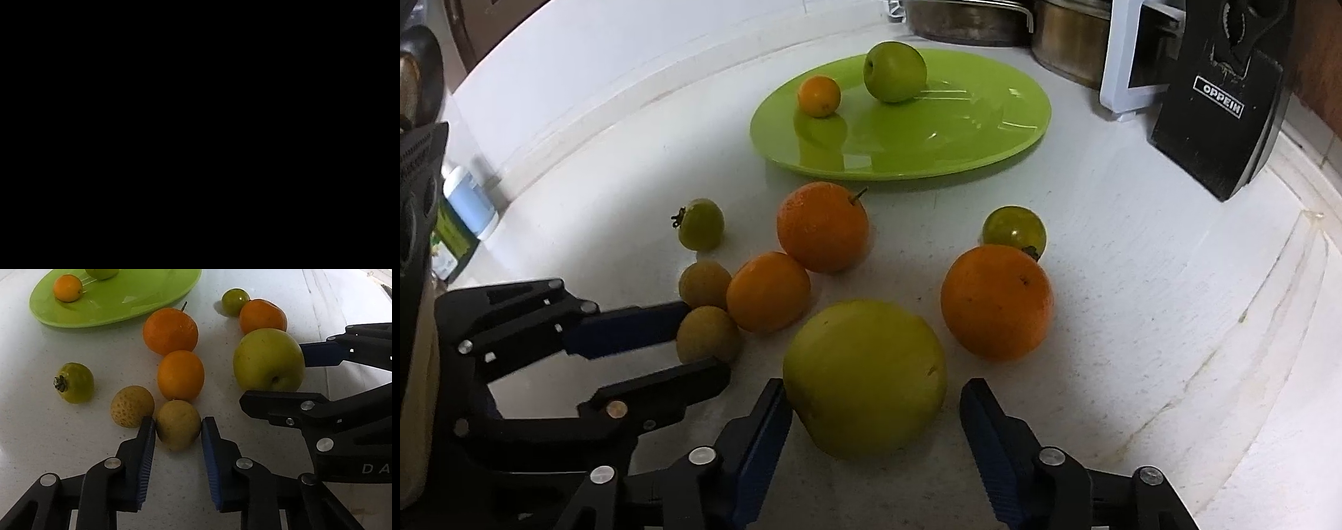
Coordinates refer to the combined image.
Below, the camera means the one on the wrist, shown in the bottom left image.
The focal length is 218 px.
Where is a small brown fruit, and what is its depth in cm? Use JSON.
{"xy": [178, 423], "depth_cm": 11.4}
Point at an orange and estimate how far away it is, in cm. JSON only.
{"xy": [180, 375], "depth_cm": 13.4}
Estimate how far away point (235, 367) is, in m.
0.14
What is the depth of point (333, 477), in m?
0.06
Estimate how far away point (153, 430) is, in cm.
10.9
